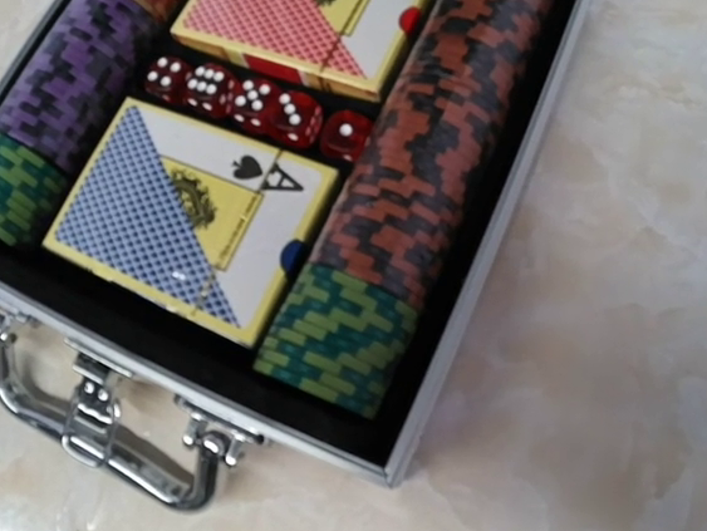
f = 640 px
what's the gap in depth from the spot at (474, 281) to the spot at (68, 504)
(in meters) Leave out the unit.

0.030

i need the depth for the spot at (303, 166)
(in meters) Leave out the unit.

0.212

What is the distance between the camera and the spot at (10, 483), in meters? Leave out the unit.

0.219

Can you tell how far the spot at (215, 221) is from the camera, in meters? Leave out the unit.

0.210

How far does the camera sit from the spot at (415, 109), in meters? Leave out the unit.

0.191

